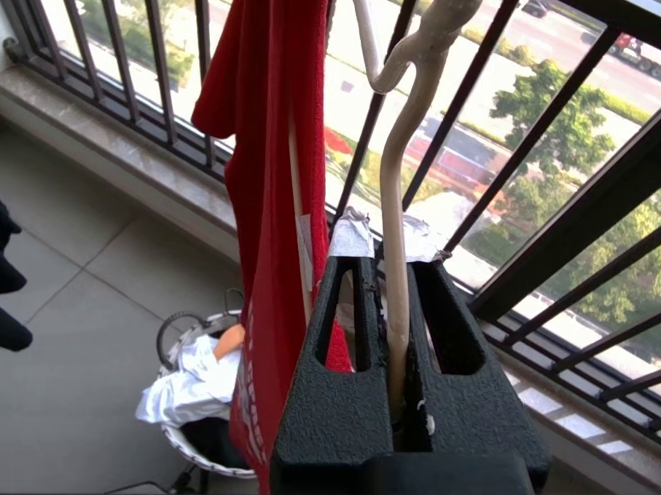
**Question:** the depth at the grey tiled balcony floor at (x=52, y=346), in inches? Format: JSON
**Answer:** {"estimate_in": 45.2}

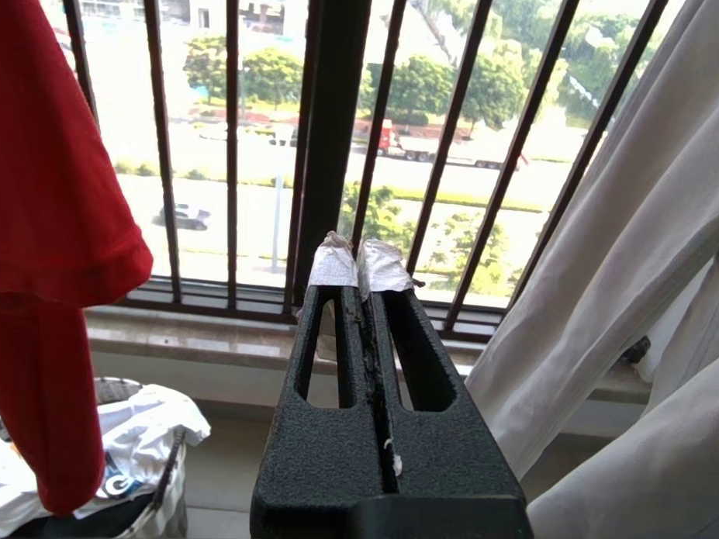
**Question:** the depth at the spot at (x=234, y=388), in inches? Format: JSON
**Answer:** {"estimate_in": 40.2}

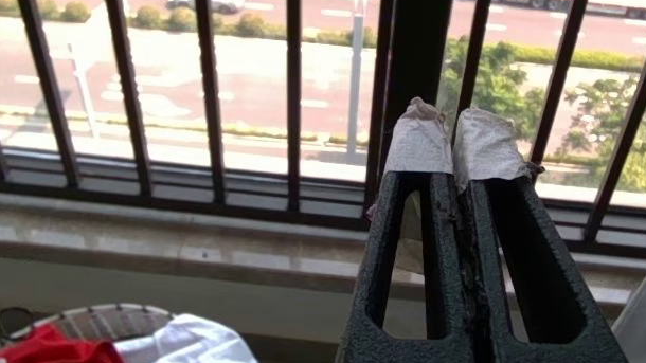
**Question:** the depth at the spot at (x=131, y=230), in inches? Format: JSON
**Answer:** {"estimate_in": 43.4}

